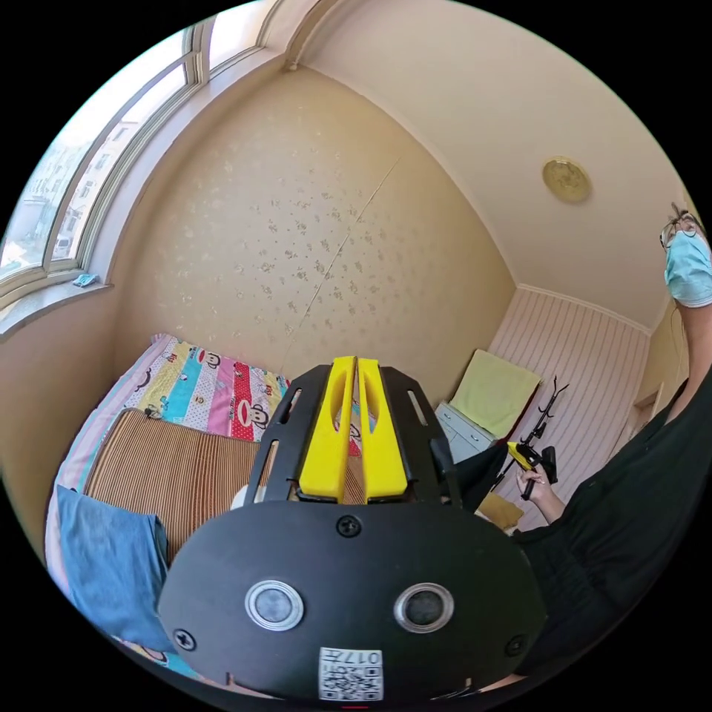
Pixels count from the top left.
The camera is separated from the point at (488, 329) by 3.119m.
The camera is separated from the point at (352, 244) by 1.686m.
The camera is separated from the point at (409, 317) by 2.303m.
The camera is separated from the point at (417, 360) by 2.613m.
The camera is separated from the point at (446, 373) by 2.970m.
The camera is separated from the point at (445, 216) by 1.970m.
